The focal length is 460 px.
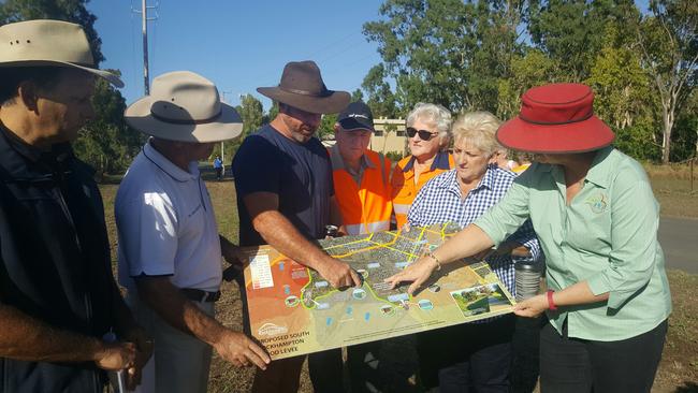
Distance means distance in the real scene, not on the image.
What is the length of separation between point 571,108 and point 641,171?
1.50 feet

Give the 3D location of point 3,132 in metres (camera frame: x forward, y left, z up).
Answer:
(1.63, 1.22, 0.23)

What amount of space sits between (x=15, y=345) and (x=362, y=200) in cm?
269

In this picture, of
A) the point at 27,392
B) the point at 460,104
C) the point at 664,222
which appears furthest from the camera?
the point at 460,104

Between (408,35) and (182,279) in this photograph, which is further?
(408,35)

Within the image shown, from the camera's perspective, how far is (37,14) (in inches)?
1188

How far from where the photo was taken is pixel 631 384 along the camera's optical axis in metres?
2.31

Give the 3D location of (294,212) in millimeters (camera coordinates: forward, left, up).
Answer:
(3043, 357, -103)

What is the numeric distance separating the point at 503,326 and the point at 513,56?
38781mm

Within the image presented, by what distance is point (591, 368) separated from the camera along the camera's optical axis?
8.09ft

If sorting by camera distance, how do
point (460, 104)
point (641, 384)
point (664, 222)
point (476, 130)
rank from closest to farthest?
point (641, 384) → point (476, 130) → point (664, 222) → point (460, 104)

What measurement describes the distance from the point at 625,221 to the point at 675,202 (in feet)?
56.1

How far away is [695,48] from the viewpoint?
29.1m

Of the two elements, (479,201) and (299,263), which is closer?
(299,263)

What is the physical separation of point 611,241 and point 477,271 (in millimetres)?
769

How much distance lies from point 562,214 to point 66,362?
2.34 m

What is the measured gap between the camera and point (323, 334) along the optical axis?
7.54ft

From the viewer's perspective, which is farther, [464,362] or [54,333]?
[464,362]

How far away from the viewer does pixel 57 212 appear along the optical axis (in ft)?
5.63

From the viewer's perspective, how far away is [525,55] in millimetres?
37375

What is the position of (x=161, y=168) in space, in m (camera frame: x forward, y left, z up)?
(2.31, 0.94, 0.14)

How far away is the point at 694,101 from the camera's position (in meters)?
37.8

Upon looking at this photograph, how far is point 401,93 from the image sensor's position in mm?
48531
